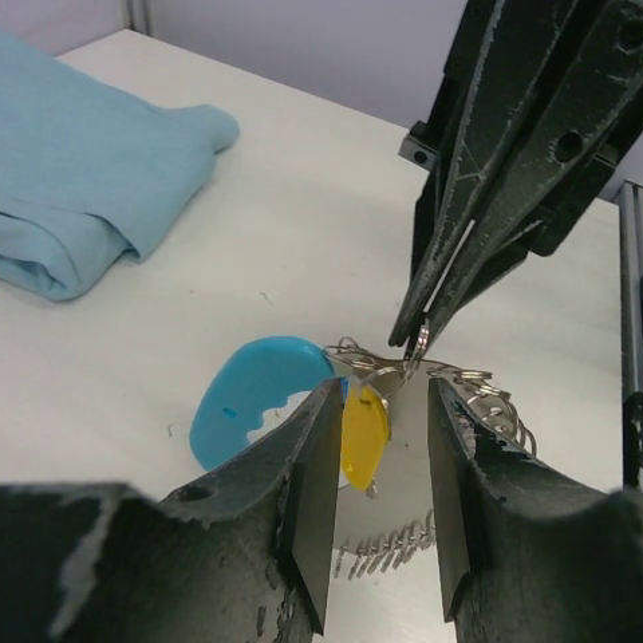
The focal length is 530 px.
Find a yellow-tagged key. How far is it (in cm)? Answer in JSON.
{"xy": [363, 421], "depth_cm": 16.8}
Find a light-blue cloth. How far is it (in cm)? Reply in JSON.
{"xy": [78, 173], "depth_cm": 42.1}
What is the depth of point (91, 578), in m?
0.031
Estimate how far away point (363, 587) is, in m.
0.294
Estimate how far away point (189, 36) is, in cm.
74.1
